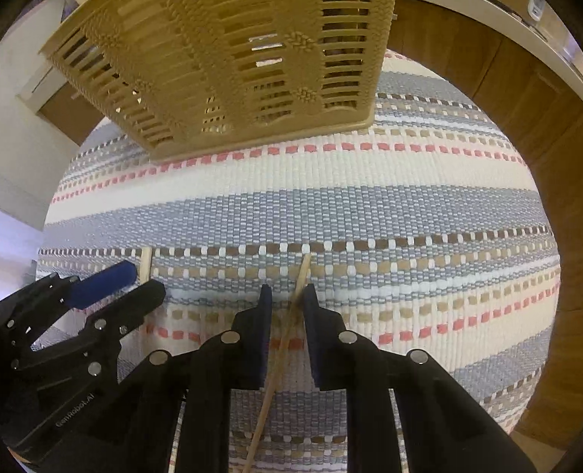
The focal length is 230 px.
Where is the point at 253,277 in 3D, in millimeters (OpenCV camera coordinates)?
(-23, 25, 139)

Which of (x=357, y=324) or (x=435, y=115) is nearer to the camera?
(x=357, y=324)

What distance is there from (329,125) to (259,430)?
0.216m

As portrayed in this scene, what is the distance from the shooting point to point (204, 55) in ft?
0.272

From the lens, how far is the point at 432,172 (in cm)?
14.5

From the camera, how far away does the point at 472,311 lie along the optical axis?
0.118 meters

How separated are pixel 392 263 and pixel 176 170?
172 mm

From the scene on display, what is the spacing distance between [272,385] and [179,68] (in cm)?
18.7

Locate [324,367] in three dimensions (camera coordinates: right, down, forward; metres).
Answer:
(0.012, 0.045, 0.072)

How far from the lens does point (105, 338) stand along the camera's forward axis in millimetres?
71

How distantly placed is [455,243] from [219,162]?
0.179 metres

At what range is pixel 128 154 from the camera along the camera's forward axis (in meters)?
0.181

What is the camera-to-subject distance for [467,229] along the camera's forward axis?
13.2 cm

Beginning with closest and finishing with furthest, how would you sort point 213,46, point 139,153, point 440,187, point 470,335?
point 213,46 < point 470,335 < point 440,187 < point 139,153

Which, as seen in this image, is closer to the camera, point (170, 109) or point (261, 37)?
point (261, 37)

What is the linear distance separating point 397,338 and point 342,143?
136 millimetres

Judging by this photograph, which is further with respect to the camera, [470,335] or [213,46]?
[470,335]

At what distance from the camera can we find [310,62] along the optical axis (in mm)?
98

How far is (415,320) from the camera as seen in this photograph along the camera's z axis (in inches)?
4.82

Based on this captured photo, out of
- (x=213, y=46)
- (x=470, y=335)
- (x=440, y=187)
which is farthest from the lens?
(x=440, y=187)

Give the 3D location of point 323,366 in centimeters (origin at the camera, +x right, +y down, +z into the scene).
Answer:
(1.1, 4.5, 7.2)

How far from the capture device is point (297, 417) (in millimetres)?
114

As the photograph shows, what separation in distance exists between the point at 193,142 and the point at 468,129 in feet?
0.771
